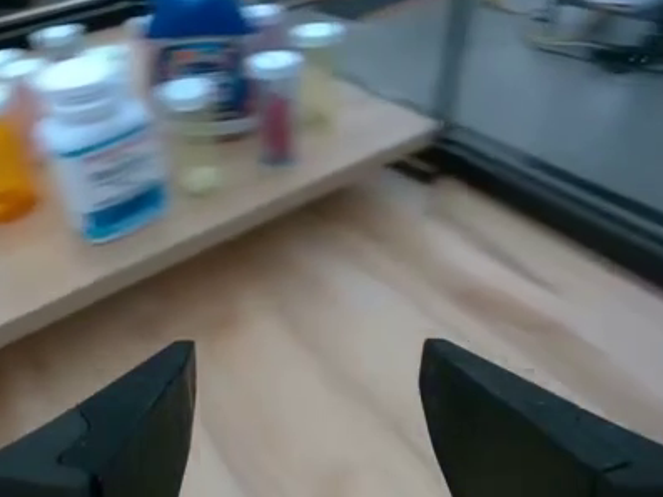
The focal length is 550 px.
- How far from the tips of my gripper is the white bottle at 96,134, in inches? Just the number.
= 7.4
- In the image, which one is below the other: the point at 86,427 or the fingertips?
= the point at 86,427
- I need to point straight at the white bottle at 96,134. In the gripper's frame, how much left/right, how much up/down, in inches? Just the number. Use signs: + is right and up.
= (-3.5, 1.0)
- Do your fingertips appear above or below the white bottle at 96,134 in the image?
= below
